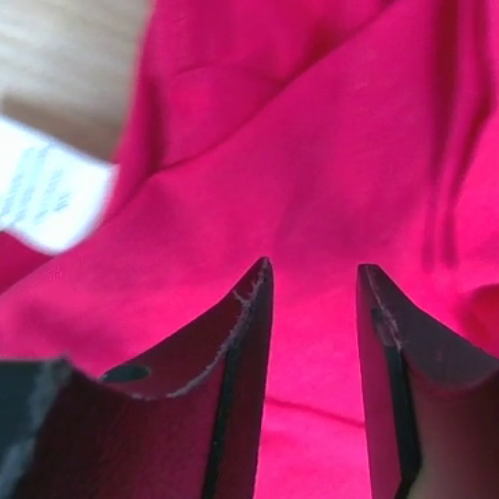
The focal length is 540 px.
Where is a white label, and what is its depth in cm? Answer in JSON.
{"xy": [21, 179], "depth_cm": 13.1}
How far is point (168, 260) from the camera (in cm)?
14.6
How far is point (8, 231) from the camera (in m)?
0.15
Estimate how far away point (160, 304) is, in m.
0.15
